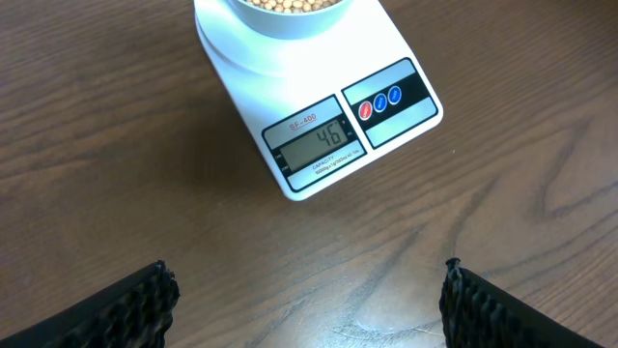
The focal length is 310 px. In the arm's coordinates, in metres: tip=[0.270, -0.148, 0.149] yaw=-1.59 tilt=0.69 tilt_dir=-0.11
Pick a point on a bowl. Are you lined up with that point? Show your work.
Bowl: at (277, 24)
Where the gripper would land if lowered straight down: (295, 261)
Offset right in the picture ≈ -0.017 m
Offset up in the picture ≈ 0.154 m
Picture right, in the arm's axes = (cos(yaw), sin(yaw)) = (cos(-1.59), sin(-1.59)) = (-0.019, -1.000)
Picture up, in the arm's axes = (-sin(yaw), cos(yaw)) = (1.000, -0.019)
Move = offset right · picture right + offset up · picture up = -0.017 · (-0.019, -1.000) + 0.154 · (1.000, -0.019) = (0.154, 0.014) m
Goal = tip + move = (0.270, -0.148) + (0.154, 0.014) = (0.424, -0.134) m
Distance to move = √(0.154² + 0.014²) = 0.155 m
Lined up (within 0.02 m)? 0.155 ≥ 0.02, so no
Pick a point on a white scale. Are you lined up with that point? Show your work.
White scale: at (331, 91)
Where the gripper would land if lowered straight down: (295, 261)
Offset right in the picture ≈ 0.025 m
Offset up in the picture ≈ 0.134 m
Picture right, in the arm's axes = (cos(yaw), sin(yaw)) = (cos(-1.59), sin(-1.59)) = (-0.019, -1.000)
Picture up, in the arm's axes = (-sin(yaw), cos(yaw)) = (1.000, -0.019)
Move = offset right · picture right + offset up · picture up = 0.025 · (-0.019, -1.000) + 0.134 · (1.000, -0.019) = (0.134, -0.028) m
Goal = tip + move = (0.270, -0.148) + (0.134, -0.028) = (0.404, -0.176) m
Distance to move = √(0.134² + (-0.028)²) = 0.137 m
Lined up (within 0.02 m)? 0.137 ≥ 0.02, so no
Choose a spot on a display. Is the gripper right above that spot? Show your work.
Display: at (324, 139)
Where the gripper would land if lowered straight down: (295, 261)
Offset right in the picture ≈ 0.021 m
Offset up in the picture ≈ 0.093 m
Picture right, in the arm's axes = (cos(yaw), sin(yaw)) = (cos(-1.59), sin(-1.59)) = (-0.019, -1.000)
Picture up, in the arm's axes = (-sin(yaw), cos(yaw)) = (1.000, -0.019)
Move = offset right · picture right + offset up · picture up = 0.021 · (-0.019, -1.000) + 0.093 · (1.000, -0.019) = (0.093, -0.023) m
Goal = tip + move = (0.270, -0.148) + (0.093, -0.023) = (0.363, -0.171) m
Distance to move = √(0.093² + (-0.023)²) = 0.096 m
Lined up (within 0.02 m)? 0.096 ≥ 0.02, so no
